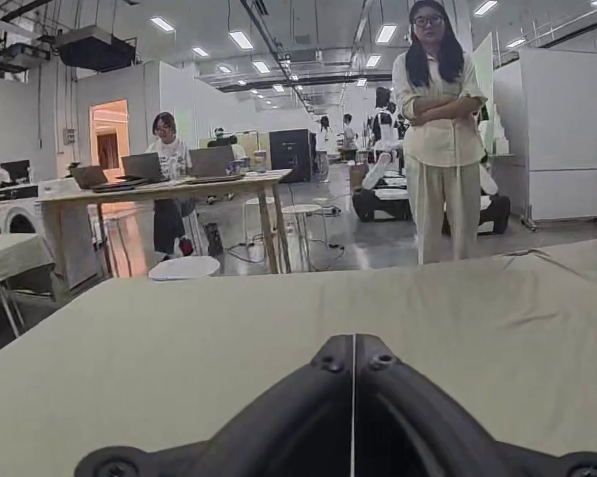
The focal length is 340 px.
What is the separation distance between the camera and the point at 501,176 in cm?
328.9

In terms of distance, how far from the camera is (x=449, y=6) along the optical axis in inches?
182.60

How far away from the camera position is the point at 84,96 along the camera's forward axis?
6225 millimetres

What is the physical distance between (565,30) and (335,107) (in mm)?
6088

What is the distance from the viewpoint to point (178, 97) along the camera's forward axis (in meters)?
6.726

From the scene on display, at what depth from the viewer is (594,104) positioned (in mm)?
2249

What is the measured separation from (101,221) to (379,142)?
294.9cm

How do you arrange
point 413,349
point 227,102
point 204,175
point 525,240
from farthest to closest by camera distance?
1. point 227,102
2. point 525,240
3. point 204,175
4. point 413,349

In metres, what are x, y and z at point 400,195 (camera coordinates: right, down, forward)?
(1.145, -0.478, 3.667)

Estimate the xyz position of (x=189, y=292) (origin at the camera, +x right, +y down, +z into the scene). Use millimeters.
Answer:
(-349, 176, 1056)

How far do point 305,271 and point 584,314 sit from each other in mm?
2008

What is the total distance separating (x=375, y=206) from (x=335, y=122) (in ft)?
15.560

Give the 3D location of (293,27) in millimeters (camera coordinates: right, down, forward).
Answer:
(-273, -5156, 7300)

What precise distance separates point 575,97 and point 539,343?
316.0cm

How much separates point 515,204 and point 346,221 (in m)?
1.953

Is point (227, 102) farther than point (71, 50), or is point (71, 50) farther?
point (227, 102)

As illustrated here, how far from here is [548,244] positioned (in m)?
2.267

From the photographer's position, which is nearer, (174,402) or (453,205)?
(174,402)

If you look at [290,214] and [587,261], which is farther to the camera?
[290,214]

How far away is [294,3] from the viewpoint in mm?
6443

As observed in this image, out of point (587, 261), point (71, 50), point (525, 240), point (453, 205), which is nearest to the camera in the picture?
point (587, 261)

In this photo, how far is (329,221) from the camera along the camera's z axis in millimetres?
4056

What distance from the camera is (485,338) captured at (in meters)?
0.622
